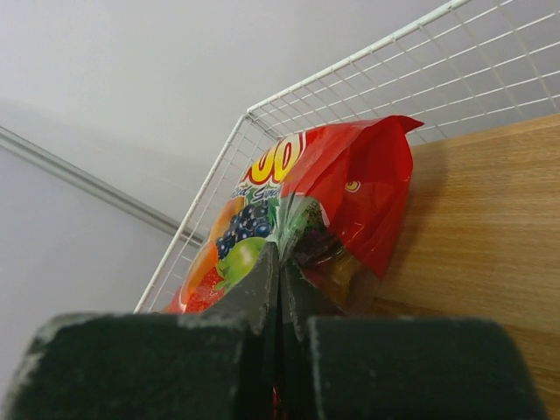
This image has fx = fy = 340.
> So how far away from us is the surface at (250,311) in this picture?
approximately 8.2 cm
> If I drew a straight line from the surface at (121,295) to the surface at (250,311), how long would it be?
approximately 74.9 cm
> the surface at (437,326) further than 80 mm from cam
no
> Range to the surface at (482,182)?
approximately 15.4 cm
